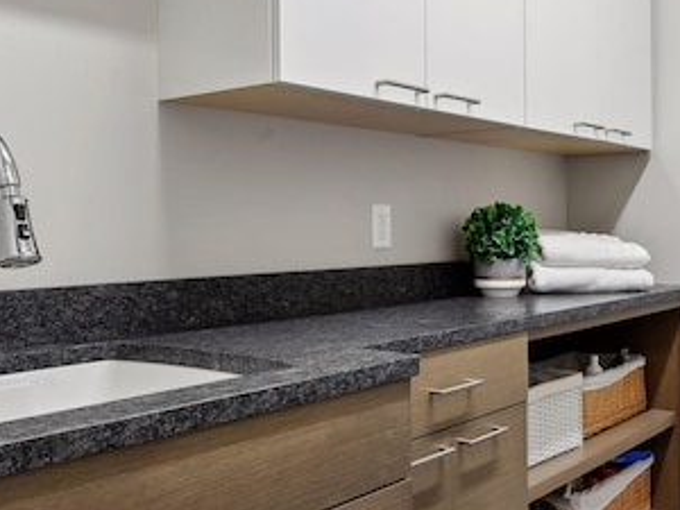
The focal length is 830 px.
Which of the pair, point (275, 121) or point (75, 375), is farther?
point (275, 121)

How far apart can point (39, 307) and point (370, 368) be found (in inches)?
25.4

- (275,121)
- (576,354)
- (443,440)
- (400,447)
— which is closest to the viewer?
(400,447)

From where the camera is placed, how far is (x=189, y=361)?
1.48 metres

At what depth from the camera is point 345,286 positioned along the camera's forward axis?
2081mm

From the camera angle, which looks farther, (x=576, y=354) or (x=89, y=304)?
(x=576, y=354)

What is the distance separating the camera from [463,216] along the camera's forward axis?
96.5 inches

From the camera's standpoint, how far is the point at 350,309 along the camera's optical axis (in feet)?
6.85

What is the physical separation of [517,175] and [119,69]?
1.39m

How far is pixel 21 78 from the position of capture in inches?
61.5

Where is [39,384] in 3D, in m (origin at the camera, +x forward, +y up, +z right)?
(1.44, -0.21, -0.47)

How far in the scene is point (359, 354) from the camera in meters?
1.33

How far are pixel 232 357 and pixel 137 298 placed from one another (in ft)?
1.22

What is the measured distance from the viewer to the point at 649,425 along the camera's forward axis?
2390mm

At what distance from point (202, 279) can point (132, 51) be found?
48 centimetres

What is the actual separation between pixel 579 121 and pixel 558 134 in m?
0.10

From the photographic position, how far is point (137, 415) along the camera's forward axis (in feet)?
3.18

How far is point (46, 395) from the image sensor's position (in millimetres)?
1446

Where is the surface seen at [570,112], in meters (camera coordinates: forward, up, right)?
(2.22, 0.40, 0.64)

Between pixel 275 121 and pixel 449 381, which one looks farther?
pixel 275 121

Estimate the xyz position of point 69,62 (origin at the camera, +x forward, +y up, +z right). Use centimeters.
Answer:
(162, 35, -48)

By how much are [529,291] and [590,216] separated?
24.8 inches

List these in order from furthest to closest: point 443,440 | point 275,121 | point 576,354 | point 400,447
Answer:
point 576,354
point 275,121
point 443,440
point 400,447
